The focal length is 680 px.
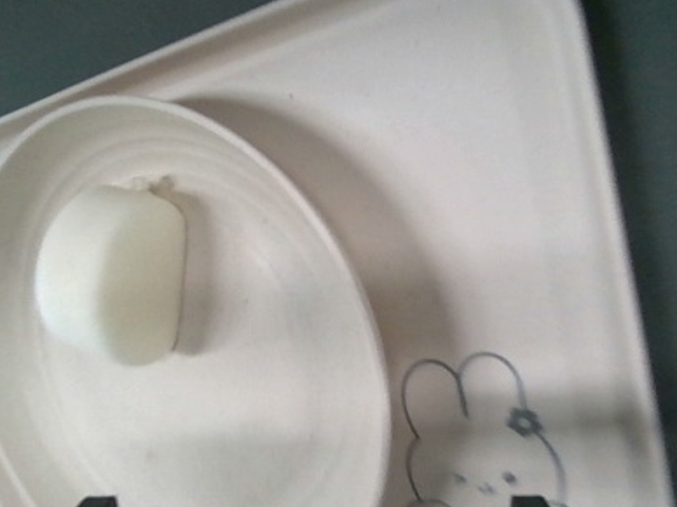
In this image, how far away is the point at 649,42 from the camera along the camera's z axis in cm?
18.4

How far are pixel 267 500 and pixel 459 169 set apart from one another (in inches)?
5.95

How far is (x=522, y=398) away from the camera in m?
0.21

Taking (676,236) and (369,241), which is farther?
(369,241)

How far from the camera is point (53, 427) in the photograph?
31.6 centimetres

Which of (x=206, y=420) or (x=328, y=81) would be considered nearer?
(x=328, y=81)

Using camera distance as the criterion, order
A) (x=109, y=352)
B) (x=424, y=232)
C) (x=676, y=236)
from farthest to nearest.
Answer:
(x=109, y=352), (x=424, y=232), (x=676, y=236)

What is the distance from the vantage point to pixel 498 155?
20.4 cm

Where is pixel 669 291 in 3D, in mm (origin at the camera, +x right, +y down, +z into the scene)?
(95, 11, 191)

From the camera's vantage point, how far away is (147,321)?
24.8cm

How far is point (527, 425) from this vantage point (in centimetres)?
21.3

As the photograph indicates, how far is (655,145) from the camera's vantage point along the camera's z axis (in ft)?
0.61

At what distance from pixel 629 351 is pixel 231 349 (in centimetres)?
14.3

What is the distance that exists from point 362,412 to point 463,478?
0.04 meters

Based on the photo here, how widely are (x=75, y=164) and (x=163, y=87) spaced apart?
0.05 meters

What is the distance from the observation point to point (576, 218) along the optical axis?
0.645 ft

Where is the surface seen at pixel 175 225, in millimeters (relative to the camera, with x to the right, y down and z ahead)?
(-62, -10, 257)

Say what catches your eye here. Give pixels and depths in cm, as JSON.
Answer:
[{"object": "bun", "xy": [117, 277], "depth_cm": 23.7}, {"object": "plate", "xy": [222, 455], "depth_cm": 27.2}, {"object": "tray", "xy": [482, 178], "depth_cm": 20.8}]
